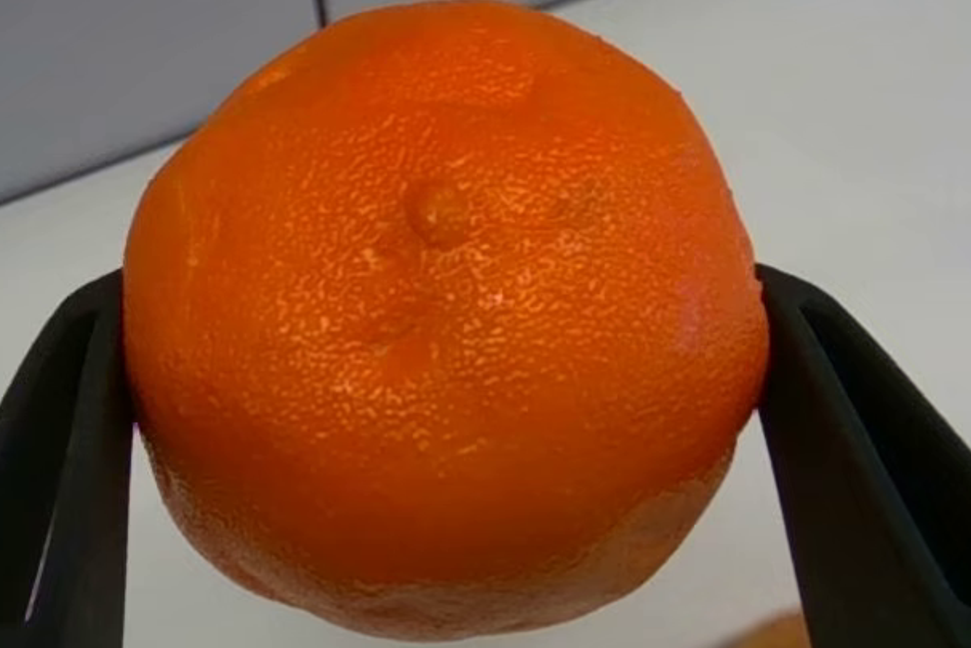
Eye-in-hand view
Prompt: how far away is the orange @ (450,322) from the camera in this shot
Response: 86 mm

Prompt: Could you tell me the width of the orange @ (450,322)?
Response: 62 mm

